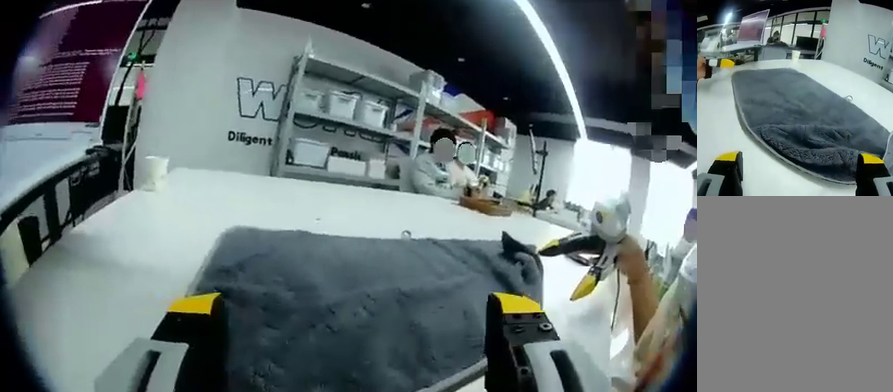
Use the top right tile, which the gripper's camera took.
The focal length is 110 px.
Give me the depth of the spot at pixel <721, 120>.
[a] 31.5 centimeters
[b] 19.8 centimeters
b

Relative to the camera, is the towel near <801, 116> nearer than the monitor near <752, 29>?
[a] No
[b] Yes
b

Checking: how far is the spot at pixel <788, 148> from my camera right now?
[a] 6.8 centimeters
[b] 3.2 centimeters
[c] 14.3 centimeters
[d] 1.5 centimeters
c

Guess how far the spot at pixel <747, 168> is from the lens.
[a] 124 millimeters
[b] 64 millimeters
a

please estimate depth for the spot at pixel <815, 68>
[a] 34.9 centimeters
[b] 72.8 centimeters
b

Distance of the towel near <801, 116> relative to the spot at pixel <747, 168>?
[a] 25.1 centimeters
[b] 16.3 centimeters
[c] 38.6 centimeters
b

